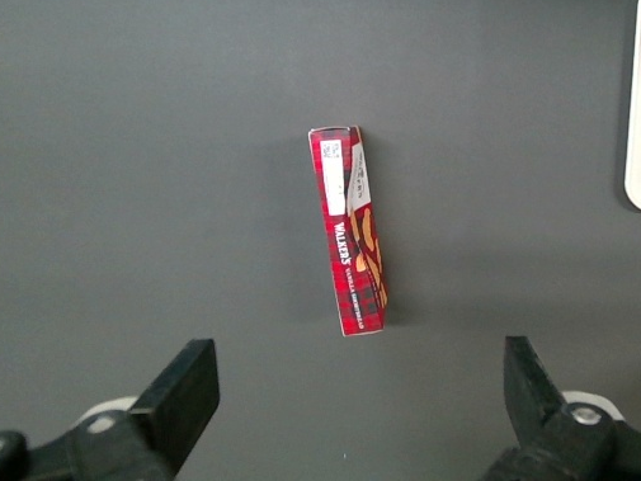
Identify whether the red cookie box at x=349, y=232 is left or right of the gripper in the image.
left
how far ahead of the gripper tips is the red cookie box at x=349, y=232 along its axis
0.353m
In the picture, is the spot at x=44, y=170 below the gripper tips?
no
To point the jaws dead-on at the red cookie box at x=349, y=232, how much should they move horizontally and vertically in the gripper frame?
left by 0.032m, then down by 0.059m
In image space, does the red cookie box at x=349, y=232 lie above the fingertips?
yes
